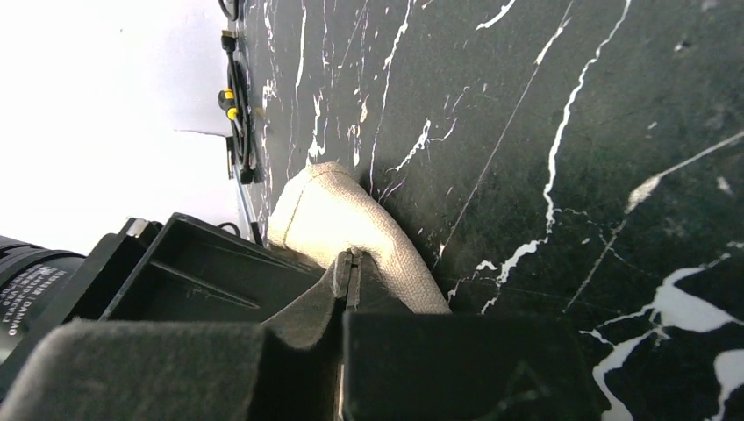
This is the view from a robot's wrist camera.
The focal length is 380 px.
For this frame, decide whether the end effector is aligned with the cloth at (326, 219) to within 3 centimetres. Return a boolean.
true

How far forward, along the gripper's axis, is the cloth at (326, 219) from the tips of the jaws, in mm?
roughly 13 millimetres

